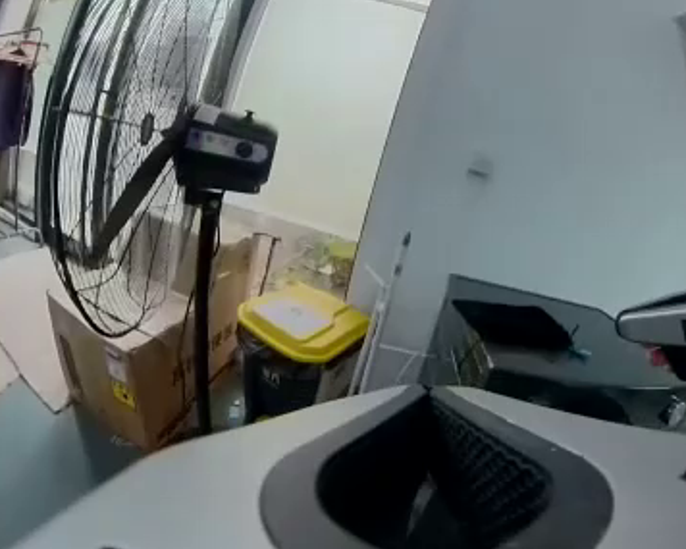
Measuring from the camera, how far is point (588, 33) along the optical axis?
26.50 inches

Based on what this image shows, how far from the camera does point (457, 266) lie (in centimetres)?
107.3

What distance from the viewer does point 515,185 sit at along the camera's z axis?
93.9cm

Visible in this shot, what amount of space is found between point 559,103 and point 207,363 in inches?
57.66

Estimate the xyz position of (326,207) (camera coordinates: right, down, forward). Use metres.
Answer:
(-0.084, -0.317, 1.396)

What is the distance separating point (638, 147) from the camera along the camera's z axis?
755 millimetres

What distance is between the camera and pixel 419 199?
1031 millimetres

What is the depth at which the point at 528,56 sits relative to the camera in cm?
77.9

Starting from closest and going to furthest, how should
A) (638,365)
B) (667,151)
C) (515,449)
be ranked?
(515,449), (638,365), (667,151)

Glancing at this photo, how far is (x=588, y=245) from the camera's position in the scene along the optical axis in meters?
0.932

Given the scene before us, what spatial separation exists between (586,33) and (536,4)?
0.250 m

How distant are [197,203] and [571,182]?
1.237 m

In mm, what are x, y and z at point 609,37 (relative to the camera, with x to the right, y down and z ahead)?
(1037, -1009, 647)

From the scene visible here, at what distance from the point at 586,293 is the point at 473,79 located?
40.89 inches

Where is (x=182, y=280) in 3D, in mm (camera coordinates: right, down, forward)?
(-602, 28, 1097)

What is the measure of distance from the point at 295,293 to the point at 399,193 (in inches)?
21.32

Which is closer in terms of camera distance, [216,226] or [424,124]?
[216,226]

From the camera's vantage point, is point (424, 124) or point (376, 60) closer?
point (424, 124)

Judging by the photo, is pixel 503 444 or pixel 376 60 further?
pixel 376 60

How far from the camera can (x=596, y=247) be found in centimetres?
92.7

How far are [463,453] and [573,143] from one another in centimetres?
126.9

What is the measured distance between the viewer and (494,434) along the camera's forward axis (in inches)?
2.59

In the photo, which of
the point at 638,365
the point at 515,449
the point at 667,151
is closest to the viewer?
the point at 515,449
